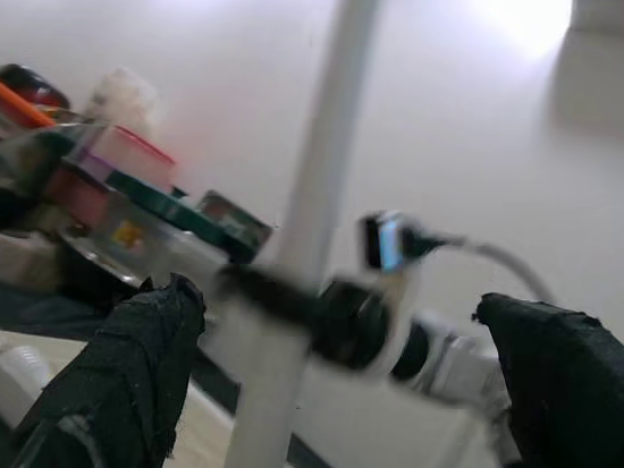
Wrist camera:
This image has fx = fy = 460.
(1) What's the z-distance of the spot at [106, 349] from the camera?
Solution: Approx. 6.9 cm.
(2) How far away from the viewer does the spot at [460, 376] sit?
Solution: Approx. 37.0 cm.
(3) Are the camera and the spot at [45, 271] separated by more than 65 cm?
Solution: Yes.
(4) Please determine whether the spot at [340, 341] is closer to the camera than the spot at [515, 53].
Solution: Yes.
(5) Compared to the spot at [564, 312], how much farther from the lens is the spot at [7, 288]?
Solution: Approx. 71.7 cm.
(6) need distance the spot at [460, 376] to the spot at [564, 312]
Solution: Approx. 31.3 cm.
